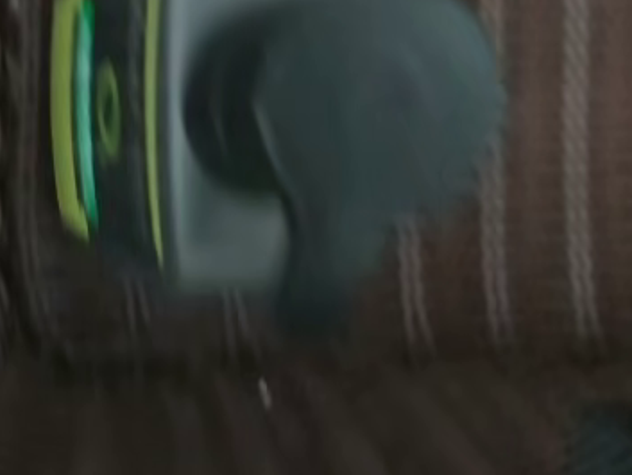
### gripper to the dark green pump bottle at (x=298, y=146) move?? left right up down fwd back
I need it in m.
right 0.013, up 0.027 and forward 0.022

